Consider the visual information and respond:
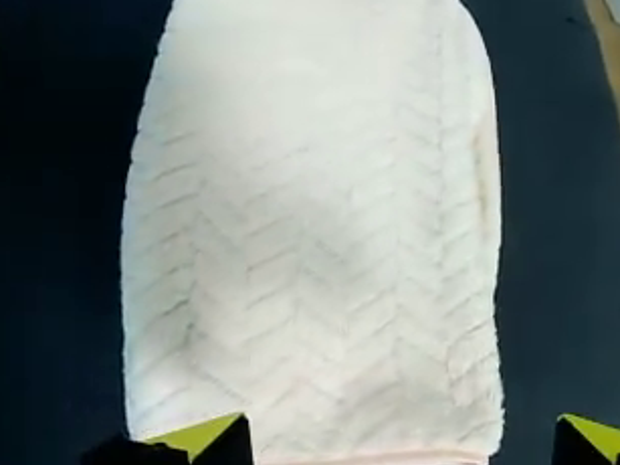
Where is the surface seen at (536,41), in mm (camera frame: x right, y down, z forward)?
(181, -171, 301)

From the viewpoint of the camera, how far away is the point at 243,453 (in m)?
0.099

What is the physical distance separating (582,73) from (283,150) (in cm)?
27.6

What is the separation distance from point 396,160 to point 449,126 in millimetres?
45

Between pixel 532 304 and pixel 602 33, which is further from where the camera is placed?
pixel 602 33

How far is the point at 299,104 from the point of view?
0.755 feet

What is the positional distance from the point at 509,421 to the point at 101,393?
9.47 inches

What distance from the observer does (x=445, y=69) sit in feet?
0.836

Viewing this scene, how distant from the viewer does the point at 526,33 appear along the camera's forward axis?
302 mm

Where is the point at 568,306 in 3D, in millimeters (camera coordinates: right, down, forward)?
(172, 47, 244)

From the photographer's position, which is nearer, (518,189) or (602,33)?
(518,189)

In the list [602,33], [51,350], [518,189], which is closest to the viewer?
[51,350]

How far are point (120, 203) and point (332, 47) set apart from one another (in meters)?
0.153

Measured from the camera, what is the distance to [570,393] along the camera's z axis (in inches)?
8.98

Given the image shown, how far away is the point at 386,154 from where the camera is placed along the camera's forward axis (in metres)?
0.230

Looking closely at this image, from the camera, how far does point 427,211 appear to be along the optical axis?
0.740ft

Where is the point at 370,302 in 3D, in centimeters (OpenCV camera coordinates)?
(3.0, 3.4, 20.6)

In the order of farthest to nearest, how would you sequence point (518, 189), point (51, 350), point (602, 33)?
point (602, 33)
point (518, 189)
point (51, 350)

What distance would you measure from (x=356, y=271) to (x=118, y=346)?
13.5 centimetres

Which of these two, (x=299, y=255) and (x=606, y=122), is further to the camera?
(x=606, y=122)

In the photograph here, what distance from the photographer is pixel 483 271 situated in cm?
21.9

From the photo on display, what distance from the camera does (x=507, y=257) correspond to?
0.247 metres

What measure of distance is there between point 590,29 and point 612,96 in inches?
3.16
